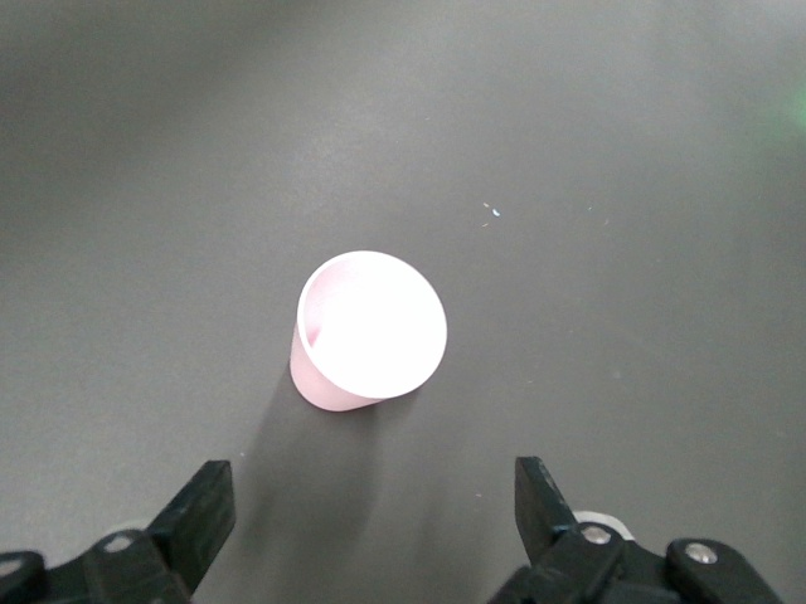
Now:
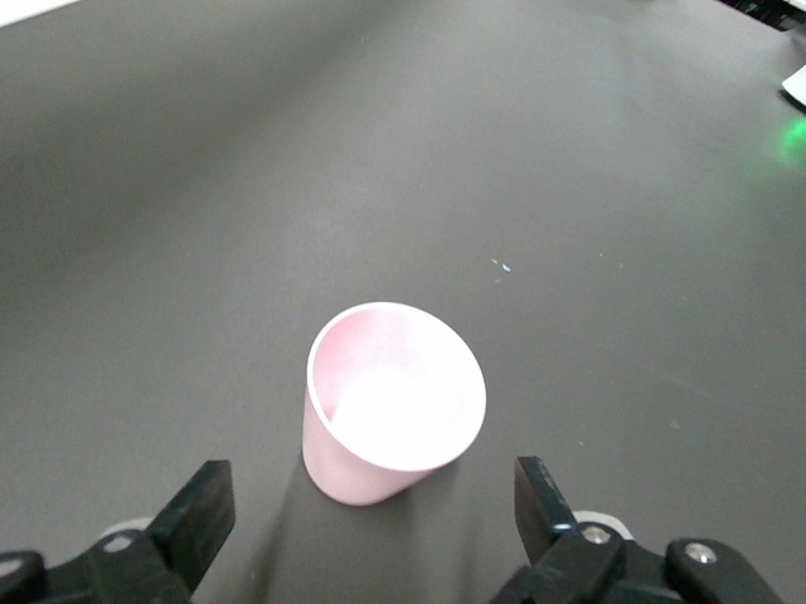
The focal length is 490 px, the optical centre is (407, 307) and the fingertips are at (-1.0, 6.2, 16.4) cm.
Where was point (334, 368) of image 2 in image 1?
[322, 299]
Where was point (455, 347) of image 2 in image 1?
[427, 299]
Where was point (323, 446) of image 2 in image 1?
[306, 367]
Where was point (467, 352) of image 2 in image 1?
[437, 304]
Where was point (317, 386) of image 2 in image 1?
[306, 315]
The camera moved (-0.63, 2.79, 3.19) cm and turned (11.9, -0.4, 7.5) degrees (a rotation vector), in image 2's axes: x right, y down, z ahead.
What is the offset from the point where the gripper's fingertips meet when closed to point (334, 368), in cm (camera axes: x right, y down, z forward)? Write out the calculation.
Same point in image 1: (322, 299)
Lens distortion: small
Without the rotation = (322, 299) rotated by (-11.9, 0.4, -7.5) degrees = (330, 413)
Shift in y = 413 - 368 = 45 px
Pixels from centre = 413 - 307 = 106 px
Depth = (focal length * move down - pixels from centre * move ahead) / shift = (490 * 2.79 - 106 * 3.19) / 45 = (1367.1 - 338.14) / 45 = 1028.96 / 45 = 22.9 cm
Right of the camera = (x - centre x) * depth / focal length = (334 - 407) * 22.9 / 490 = -3.4 cm
Down from the camera = (y - centre y) * depth / focal length = (368 - 307) * 22.9 / 490 = 2.9 cm
Offset = (right, down, depth) - fingertips = (-3.4, 2.9, 22.9) - (-1.0, 6.2, 16.4) = (-2.4, -3.3, 6.5) cm
Would closing now pinch that exact spot? no
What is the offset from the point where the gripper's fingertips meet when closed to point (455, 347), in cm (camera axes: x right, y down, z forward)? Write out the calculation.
Same point in image 1: (427, 299)
Lens distortion: small
Without the rotation = (427, 299) rotated by (-11.9, 0.4, -7.5) degrees = (436, 399)
Shift in y = 399 - 347 = 52 px
Pixels from centre = 399 - 307 = 92 px
Depth = (focal length * move down - pixels from centre * move ahead) / shift = (490 * 2.79 - 92 * 3.19) / 52 = (1367.1 - 293.48) / 52 = 1073.62 / 52 = 20.6 cm
Right of the camera = (x - centre x) * depth / focal length = (455 - 407) * 20.6 / 490 = 2.0 cm
Down from the camera = (y - centre y) * depth / focal length = (347 - 307) * 20.6 / 490 = 1.7 cm
Offset = (right, down, depth) - fingertips = (2.0, 1.7, 20.6) - (-1.0, 6.2, 16.4) = (3.0, -4.5, 4.2) cm
Would closing now pinch that exact spot? no
